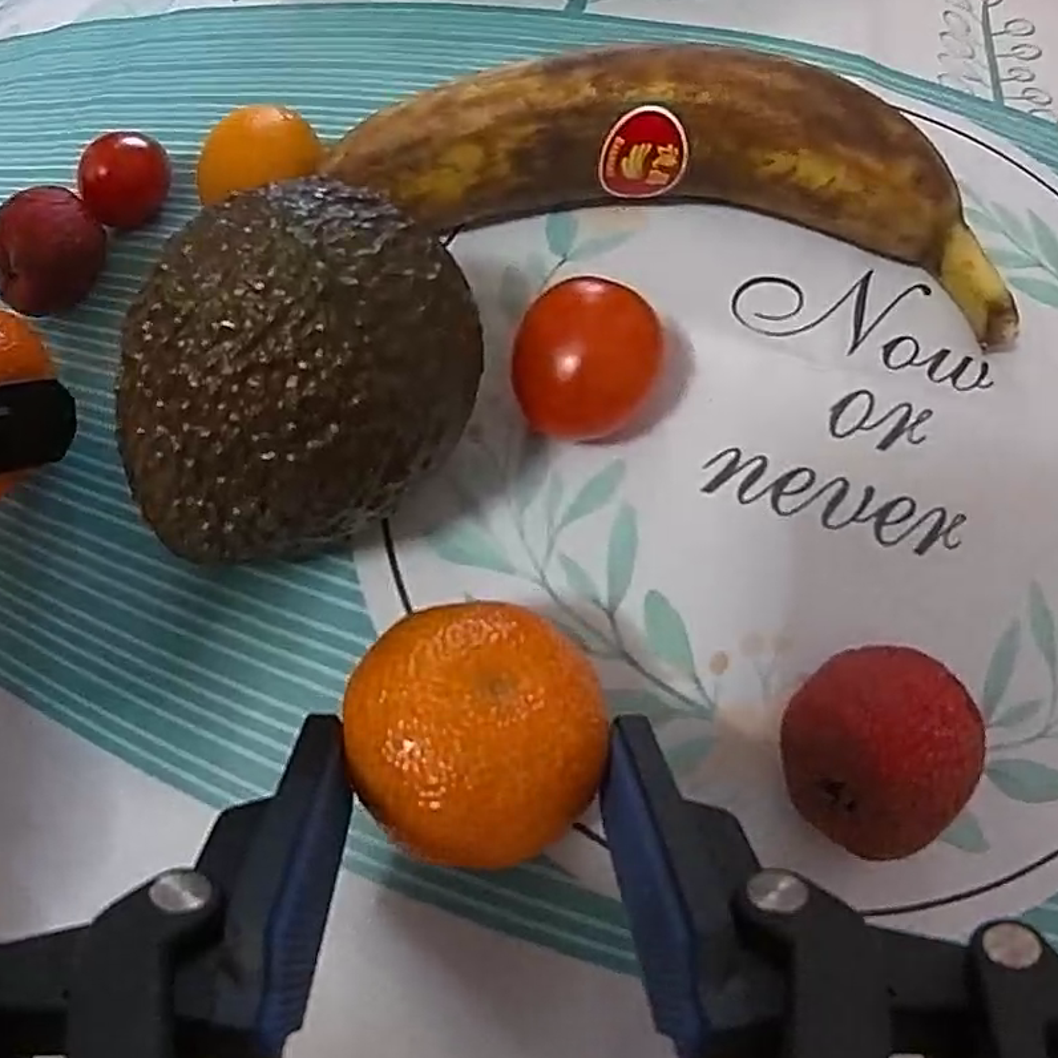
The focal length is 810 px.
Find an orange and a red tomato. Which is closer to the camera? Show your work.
Orange: at (475, 711), depth ≈ 10.7 cm
Red tomato: at (586, 356), depth ≈ 13.9 cm
Comparison: 10.7 < 13.9
Answer: orange
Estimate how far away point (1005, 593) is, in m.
0.130
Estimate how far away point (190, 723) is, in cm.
15.0
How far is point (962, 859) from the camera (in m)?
0.116
